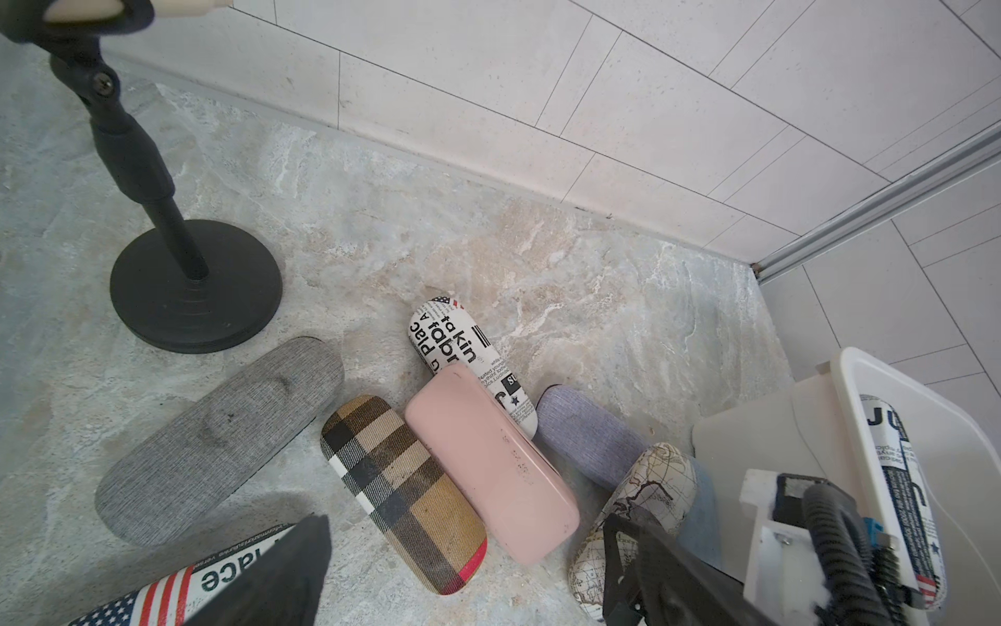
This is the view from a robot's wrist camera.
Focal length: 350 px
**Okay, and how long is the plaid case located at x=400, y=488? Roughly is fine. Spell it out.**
Sixteen centimetres

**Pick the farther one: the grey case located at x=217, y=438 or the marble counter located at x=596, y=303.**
The marble counter

